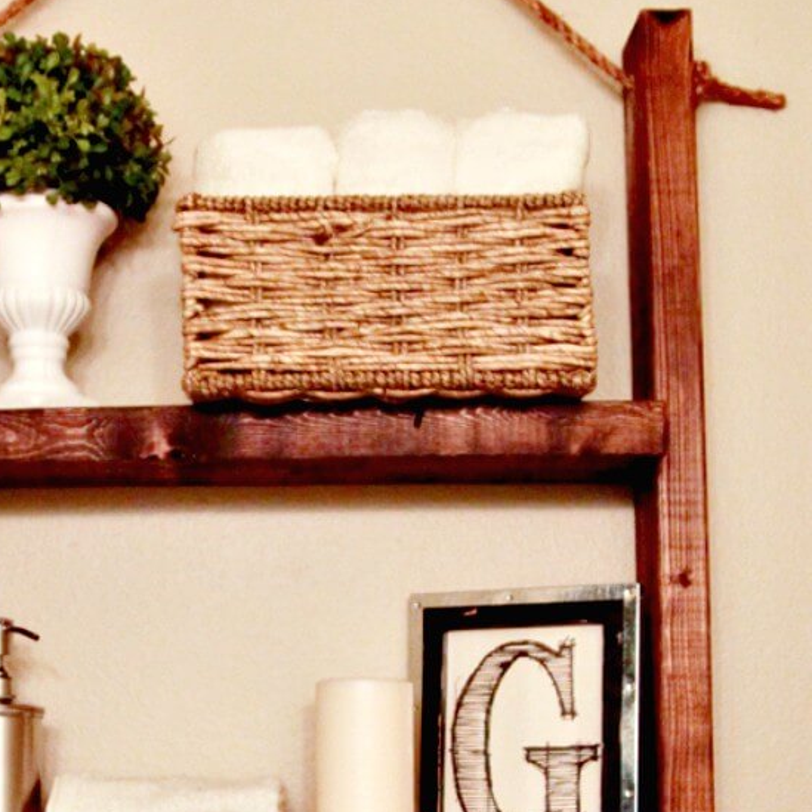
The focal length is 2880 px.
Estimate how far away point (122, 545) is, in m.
1.921
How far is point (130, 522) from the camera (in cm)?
192.3
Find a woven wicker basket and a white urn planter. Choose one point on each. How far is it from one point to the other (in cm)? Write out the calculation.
Woven wicker basket: at (385, 298), depth: about 175.0 cm
White urn planter: at (37, 287), depth: about 182.5 cm
Gap in the image plane: about 21.8 cm
Depth gap = 182.5 - 175.0 = 7.5 cm
Total distance = sqrt(gap in the image plane^2 + depth gap^2) = sqrt(21.8^2 + 7.5^2) = 23.1 cm
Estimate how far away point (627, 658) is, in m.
1.813
